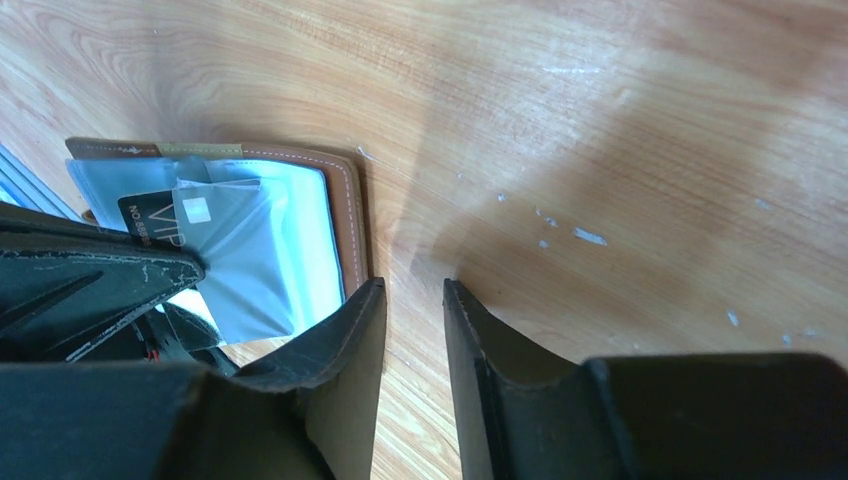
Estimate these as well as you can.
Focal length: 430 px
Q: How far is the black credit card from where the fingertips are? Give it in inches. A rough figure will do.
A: About 4 inches
